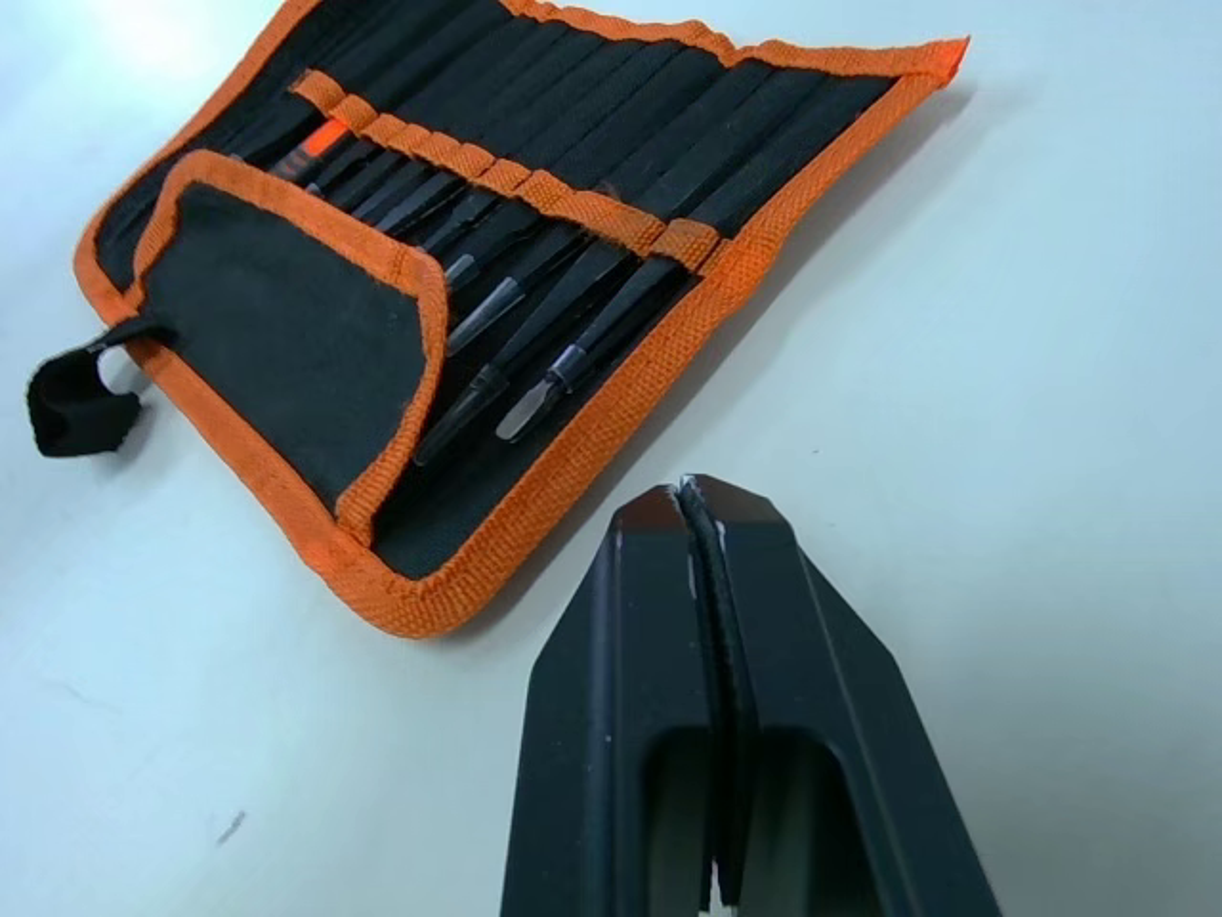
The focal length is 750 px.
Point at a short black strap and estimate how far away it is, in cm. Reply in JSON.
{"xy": [81, 402], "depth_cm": 17.9}
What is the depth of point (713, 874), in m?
0.062
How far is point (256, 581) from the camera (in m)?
0.153
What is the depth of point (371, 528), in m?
0.135
